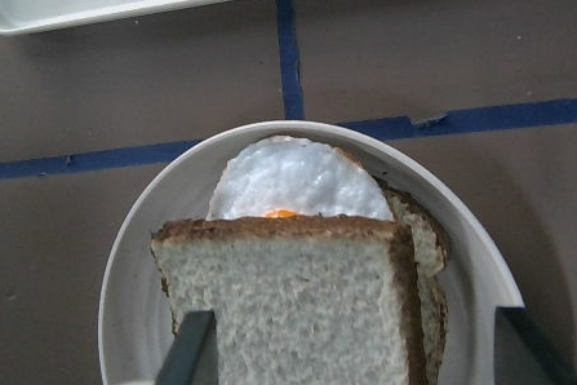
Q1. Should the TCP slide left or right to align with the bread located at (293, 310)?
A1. Left.

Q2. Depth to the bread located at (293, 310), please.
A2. 23 centimeters.

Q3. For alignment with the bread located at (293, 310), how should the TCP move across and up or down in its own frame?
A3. Left by 2 centimeters, down by 2 centimeters.

